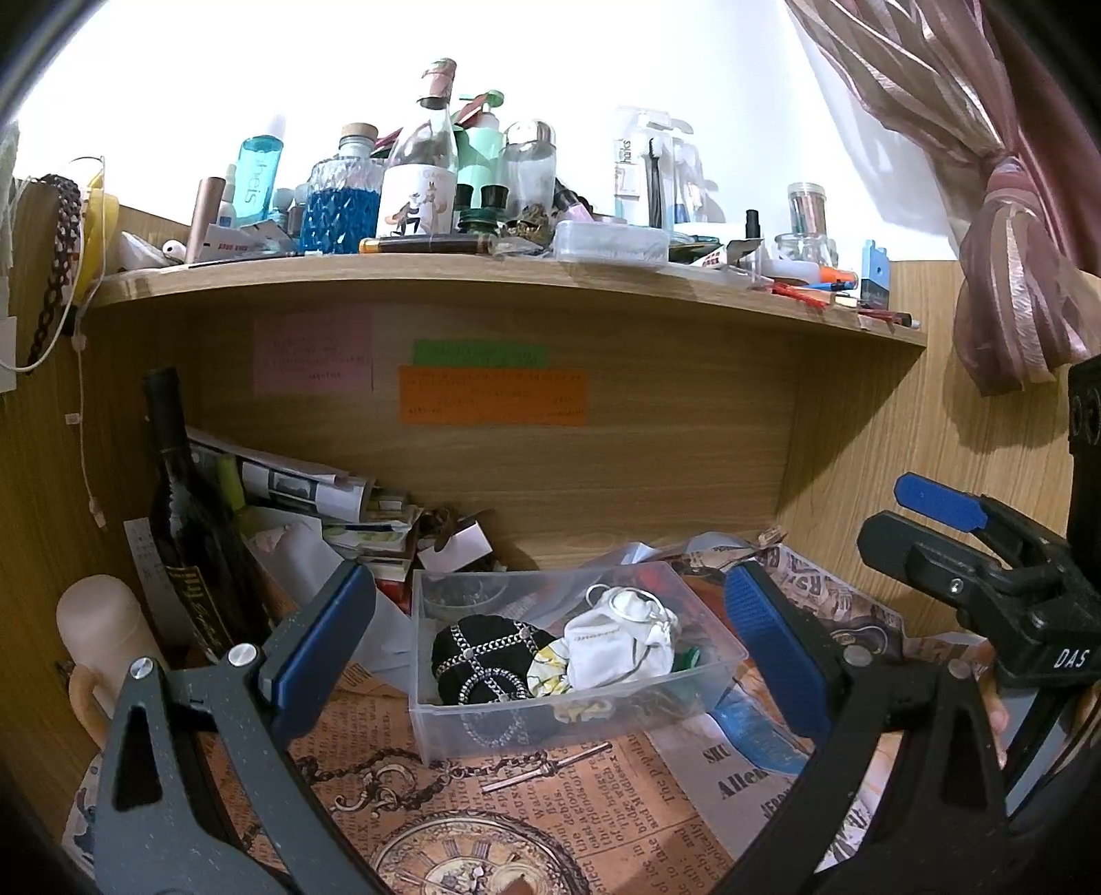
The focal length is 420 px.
Depth of the tall dark bottle near 215,576 from the viewer (centimeters)? Round it. Answer in JSON.
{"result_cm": 21}
Give an estimate of the overall length of the paper near 437,396. (Unit: centimeters) Round it. Answer in JSON.
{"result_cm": 20}
Does the paper near 437,396 surpass 2.8 cm in width? Answer in JSON.
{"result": true}
